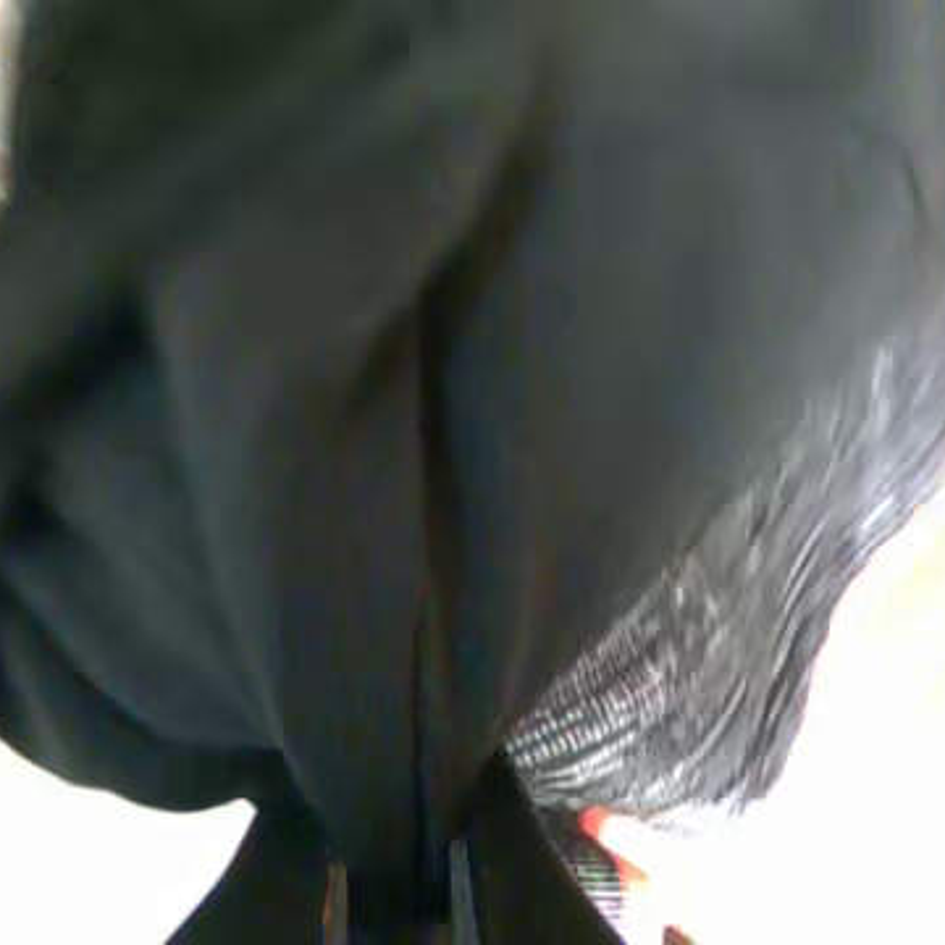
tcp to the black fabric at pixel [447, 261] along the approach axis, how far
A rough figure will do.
131mm from the fingertips.
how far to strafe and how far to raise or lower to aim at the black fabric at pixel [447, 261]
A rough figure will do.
Slide 10mm right and 32mm up.
